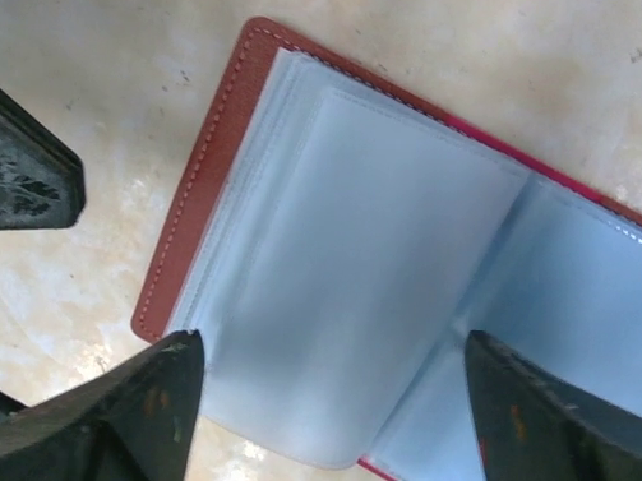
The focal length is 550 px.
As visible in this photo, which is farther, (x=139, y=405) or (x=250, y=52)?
(x=250, y=52)

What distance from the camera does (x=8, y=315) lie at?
0.194m

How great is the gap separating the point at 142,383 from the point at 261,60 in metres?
0.092

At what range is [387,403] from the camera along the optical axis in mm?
156

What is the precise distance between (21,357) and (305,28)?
0.149m

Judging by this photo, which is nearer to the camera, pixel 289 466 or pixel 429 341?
pixel 429 341

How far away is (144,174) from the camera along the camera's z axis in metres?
0.170

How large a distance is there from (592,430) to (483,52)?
97 mm

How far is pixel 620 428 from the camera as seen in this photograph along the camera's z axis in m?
0.080

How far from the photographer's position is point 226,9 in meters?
0.153

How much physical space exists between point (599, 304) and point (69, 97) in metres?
0.162

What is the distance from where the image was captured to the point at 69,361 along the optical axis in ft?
0.629

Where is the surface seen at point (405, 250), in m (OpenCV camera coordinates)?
(0.022, 0.003, 0.141)

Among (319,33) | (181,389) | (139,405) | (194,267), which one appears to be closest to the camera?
(139,405)

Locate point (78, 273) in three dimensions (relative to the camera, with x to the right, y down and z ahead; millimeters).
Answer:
(-79, 11, 183)

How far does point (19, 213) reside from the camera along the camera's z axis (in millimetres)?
111

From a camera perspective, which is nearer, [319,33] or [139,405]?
[139,405]

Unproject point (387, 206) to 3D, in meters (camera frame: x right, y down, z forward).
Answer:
(0.017, -0.009, 0.140)

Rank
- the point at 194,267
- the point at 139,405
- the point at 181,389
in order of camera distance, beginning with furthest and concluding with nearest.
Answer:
the point at 194,267
the point at 181,389
the point at 139,405

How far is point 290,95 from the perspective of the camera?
0.147 meters

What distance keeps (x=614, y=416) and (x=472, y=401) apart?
0.053m

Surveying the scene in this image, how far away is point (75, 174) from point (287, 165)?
0.167 feet

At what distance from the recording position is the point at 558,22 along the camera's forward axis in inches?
5.26
